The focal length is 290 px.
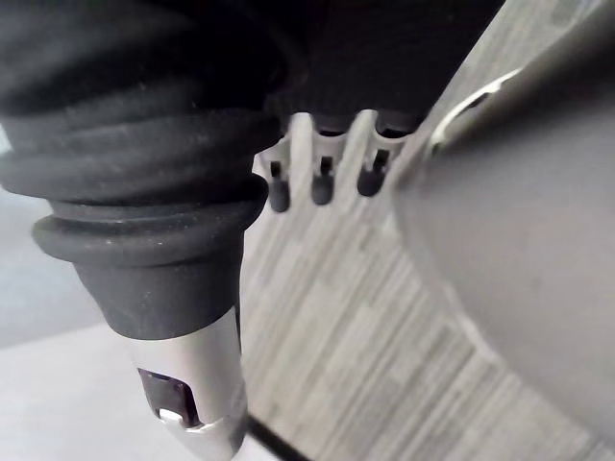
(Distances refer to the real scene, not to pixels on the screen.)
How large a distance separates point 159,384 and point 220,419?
0.024m

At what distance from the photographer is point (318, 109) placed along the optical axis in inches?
3.38

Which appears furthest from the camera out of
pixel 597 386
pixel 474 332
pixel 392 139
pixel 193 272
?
pixel 474 332

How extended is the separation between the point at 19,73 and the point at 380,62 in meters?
0.066

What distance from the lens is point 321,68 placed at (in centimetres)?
7.0

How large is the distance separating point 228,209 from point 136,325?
0.032 metres

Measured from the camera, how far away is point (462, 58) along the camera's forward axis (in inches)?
2.63

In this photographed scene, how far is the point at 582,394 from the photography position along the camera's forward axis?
0.206 m

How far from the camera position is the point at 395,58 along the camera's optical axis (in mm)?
66

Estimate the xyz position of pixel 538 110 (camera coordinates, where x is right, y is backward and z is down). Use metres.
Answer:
(0.159, -0.191, -0.087)

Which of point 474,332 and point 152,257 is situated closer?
point 152,257

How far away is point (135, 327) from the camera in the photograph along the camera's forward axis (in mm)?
61

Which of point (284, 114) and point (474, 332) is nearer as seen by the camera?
point (284, 114)

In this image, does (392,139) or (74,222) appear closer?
(74,222)

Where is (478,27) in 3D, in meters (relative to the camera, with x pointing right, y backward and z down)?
(0.036, -0.058, -0.044)

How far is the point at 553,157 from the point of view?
0.606 ft

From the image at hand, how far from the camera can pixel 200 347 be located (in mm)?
66

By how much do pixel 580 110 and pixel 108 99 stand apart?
23.9 centimetres

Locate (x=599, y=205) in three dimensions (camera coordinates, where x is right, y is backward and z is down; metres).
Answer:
(0.172, -0.164, -0.022)

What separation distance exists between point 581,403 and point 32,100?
32.4cm

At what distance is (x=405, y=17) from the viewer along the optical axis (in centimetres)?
5.5

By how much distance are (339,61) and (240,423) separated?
106 mm

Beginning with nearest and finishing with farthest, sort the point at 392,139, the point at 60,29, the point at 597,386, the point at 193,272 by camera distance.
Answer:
the point at 60,29 → the point at 193,272 → the point at 392,139 → the point at 597,386
